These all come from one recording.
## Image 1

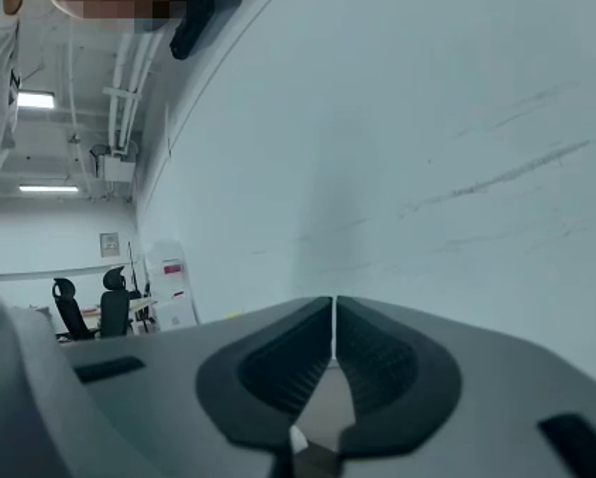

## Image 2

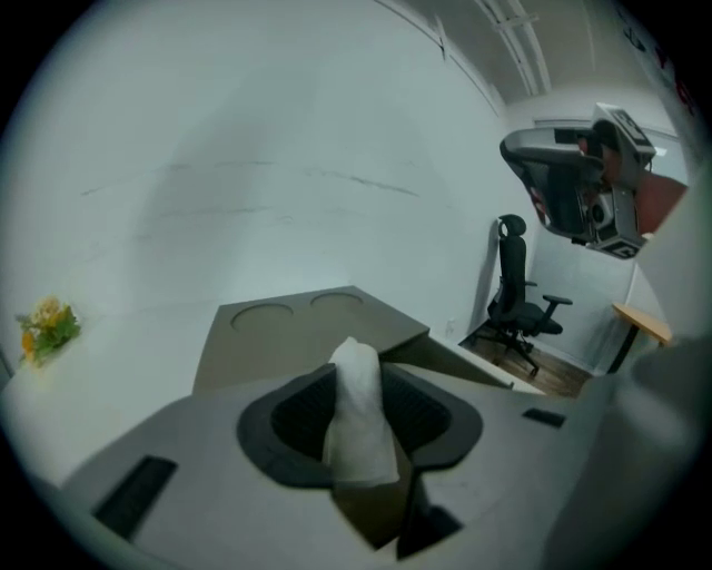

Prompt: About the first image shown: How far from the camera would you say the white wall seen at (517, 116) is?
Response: The white wall seen at (517, 116) is at a depth of 21.1 centimetres.

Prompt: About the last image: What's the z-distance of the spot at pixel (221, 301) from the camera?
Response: The spot at pixel (221, 301) is at a depth of 32.1 centimetres.

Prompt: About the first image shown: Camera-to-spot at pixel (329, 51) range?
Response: The spot at pixel (329, 51) has a depth from the camera of 45.0 centimetres.

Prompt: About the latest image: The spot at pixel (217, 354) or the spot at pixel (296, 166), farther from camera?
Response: Measured from the camera, the farther of the spot at pixel (217, 354) and the spot at pixel (296, 166) is the spot at pixel (296, 166).

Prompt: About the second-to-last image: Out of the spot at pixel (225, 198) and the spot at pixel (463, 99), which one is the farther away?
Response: Of the spot at pixel (225, 198) and the spot at pixel (463, 99), the one farther from the camera is the spot at pixel (225, 198).

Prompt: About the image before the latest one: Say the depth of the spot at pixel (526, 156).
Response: By my estimate, the spot at pixel (526, 156) is 22.1 centimetres from the camera.

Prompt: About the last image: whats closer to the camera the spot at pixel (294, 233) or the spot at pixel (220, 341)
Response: Comparing how far the spot at pixel (294, 233) and the spot at pixel (220, 341) are from the camera, the nearer is the spot at pixel (220, 341).

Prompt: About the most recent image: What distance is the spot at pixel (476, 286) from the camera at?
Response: The spot at pixel (476, 286) has a depth from the camera of 109.7 centimetres.

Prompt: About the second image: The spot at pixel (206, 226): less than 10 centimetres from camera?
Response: No

